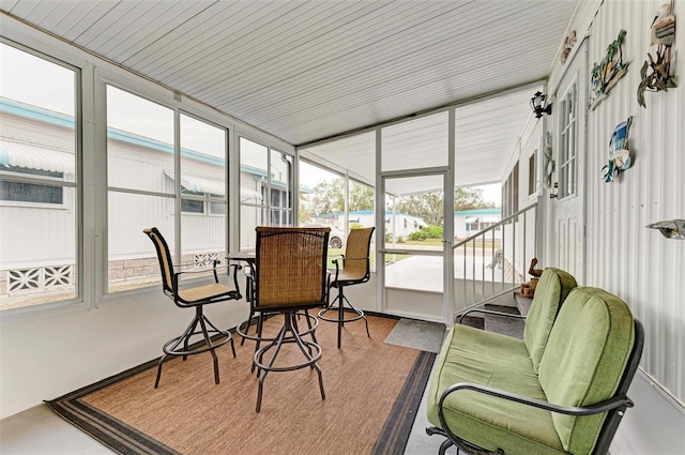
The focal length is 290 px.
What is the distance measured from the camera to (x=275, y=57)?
2.42 metres

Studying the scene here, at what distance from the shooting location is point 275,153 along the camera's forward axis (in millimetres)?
4375

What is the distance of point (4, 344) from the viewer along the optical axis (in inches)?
74.1

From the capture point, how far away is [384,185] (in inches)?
165

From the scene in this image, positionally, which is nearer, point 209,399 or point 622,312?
point 622,312

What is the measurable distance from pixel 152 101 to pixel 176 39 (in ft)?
2.82

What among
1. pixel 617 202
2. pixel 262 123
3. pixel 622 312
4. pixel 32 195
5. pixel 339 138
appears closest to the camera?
pixel 622 312

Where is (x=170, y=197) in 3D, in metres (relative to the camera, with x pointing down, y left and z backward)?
(-0.30, 1.71, -2.92)

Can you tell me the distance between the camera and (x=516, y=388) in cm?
146

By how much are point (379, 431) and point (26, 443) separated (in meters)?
2.07

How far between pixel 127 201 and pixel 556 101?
13.6ft

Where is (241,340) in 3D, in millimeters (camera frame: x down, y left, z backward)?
(1239, 1105, -3197)

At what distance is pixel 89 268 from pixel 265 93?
2212 millimetres

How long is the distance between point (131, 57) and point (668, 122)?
3.33m

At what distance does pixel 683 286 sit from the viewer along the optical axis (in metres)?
1.01

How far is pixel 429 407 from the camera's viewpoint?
1328mm

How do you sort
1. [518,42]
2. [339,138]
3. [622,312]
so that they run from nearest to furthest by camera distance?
[622,312] < [518,42] < [339,138]

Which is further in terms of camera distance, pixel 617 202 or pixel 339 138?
pixel 339 138

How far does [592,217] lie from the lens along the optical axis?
6.00ft

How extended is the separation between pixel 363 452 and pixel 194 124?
331cm

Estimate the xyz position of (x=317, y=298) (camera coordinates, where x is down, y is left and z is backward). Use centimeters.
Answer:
(52, 19, -216)

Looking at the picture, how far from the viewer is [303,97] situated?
3199mm

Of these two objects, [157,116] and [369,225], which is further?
[369,225]
